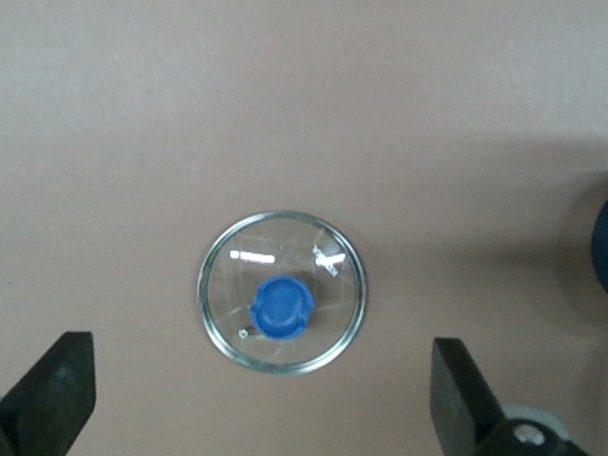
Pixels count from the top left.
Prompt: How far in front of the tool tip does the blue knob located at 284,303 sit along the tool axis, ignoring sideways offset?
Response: roughly 0.358 metres

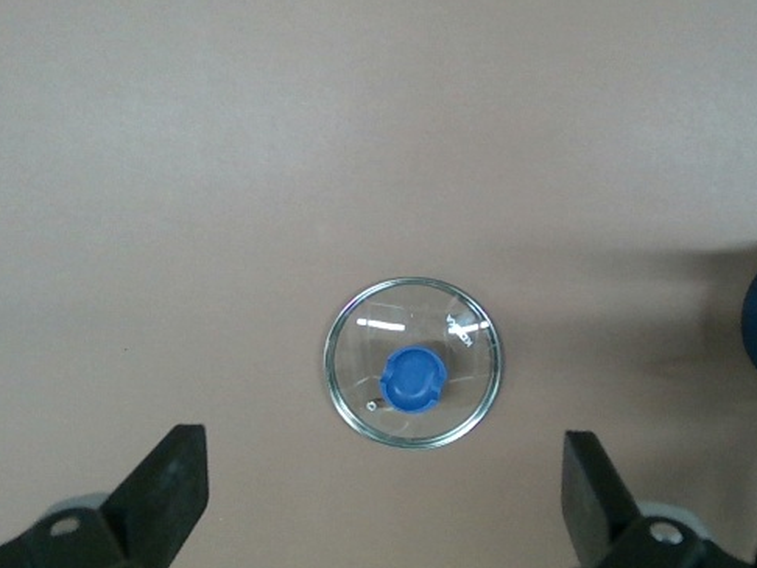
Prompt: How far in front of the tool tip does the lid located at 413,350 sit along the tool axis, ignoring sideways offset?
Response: roughly 0.364 metres

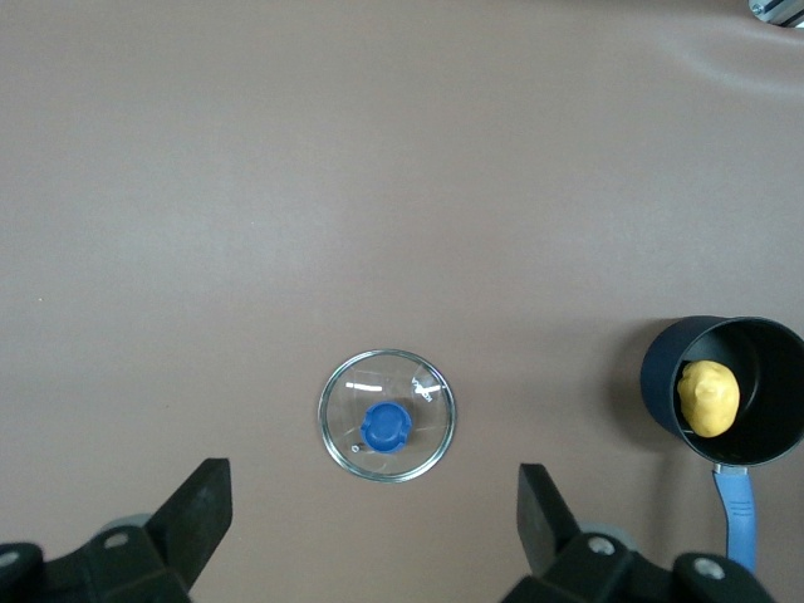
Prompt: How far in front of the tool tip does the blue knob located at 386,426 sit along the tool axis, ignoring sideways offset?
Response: roughly 0.384 metres

